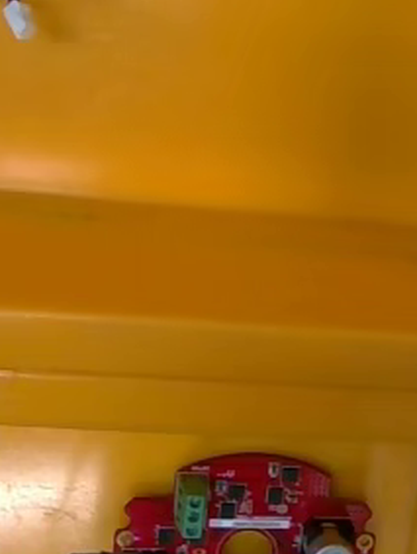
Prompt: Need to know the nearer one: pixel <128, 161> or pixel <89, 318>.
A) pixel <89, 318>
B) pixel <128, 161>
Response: A

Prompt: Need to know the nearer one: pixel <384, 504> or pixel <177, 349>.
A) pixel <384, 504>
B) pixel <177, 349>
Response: B

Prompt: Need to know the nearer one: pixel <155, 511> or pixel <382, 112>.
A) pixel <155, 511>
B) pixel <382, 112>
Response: B

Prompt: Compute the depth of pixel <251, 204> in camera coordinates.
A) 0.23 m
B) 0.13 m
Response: A

